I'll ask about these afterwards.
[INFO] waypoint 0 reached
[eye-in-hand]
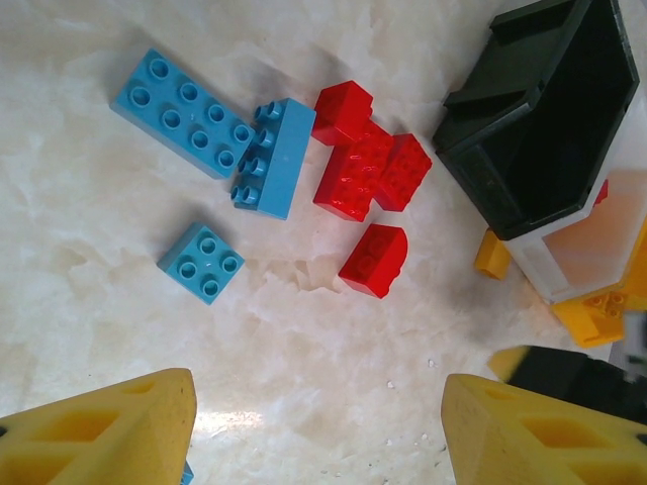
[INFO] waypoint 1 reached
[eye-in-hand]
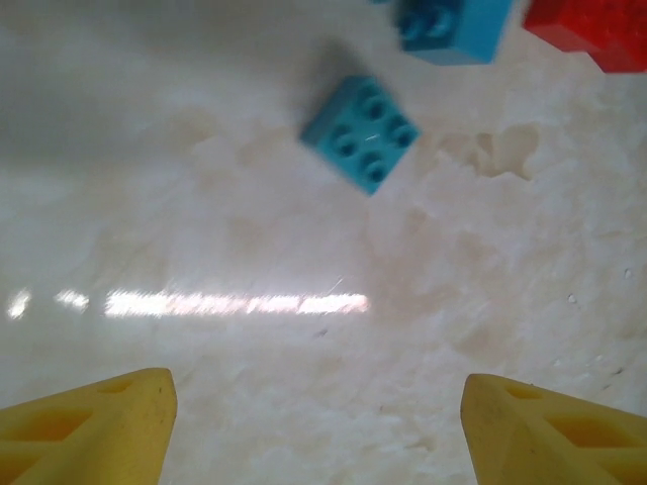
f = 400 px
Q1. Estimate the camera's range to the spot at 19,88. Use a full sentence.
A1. Along the camera's viewing axis, the spot at 19,88 is 119 mm out.

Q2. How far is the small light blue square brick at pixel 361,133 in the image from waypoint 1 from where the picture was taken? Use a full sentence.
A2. The z-distance from the camera to the small light blue square brick at pixel 361,133 in the image from waypoint 1 is 143 mm.

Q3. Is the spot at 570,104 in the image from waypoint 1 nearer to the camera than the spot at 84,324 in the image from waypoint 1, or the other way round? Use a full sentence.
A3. Checking the spot at 84,324 in the image from waypoint 1 against the spot at 570,104 in the image from waypoint 1, the one with less depth is the spot at 84,324 in the image from waypoint 1.

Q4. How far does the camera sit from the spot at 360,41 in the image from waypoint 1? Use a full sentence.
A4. In camera coordinates, the spot at 360,41 in the image from waypoint 1 has a depth of 150 mm.

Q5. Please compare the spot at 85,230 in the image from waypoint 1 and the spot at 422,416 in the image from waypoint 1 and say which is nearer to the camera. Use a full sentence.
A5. For the spot at 85,230 in the image from waypoint 1 versus the spot at 422,416 in the image from waypoint 1, closer to the camera is the spot at 85,230 in the image from waypoint 1.

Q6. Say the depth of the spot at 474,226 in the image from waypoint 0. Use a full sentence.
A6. The depth of the spot at 474,226 in the image from waypoint 0 is 371 mm.

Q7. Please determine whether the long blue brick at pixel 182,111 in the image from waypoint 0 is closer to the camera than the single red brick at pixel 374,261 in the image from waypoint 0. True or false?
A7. True.

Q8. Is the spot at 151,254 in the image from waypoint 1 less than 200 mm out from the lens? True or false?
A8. True.

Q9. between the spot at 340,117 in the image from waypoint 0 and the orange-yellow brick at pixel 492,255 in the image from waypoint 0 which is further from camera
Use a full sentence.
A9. Comparing how far the spot at 340,117 in the image from waypoint 0 and the orange-yellow brick at pixel 492,255 in the image from waypoint 0 are from the camera, the farther is the orange-yellow brick at pixel 492,255 in the image from waypoint 0.

